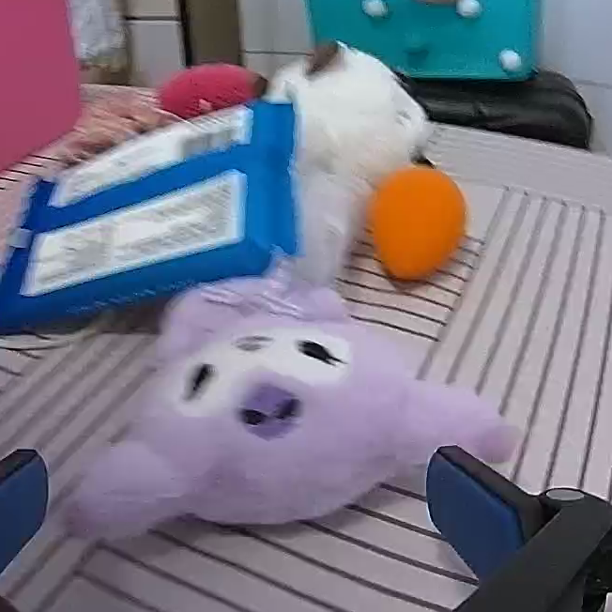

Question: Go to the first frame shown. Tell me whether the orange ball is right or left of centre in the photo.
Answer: Right.

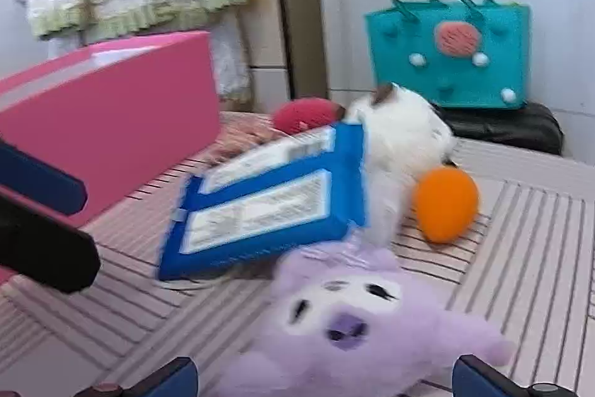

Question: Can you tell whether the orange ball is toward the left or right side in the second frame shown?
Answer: Right.

